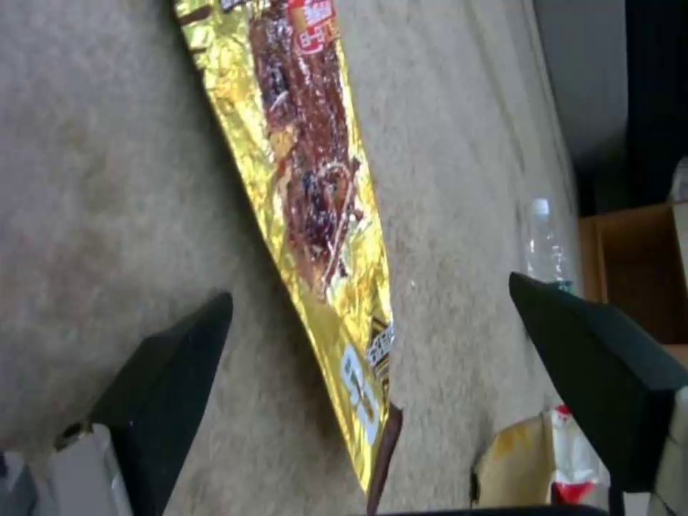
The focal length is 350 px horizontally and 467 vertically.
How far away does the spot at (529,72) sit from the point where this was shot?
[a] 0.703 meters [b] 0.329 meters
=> [a]
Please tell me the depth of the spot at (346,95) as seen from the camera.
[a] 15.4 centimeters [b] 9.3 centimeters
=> [a]
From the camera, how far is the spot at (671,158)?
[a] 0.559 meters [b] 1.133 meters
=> [b]
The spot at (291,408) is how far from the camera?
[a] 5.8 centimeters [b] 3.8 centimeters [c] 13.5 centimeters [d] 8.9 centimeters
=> [c]
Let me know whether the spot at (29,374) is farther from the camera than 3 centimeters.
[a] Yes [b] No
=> [a]
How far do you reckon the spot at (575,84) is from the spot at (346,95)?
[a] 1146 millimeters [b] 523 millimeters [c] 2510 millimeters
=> [a]
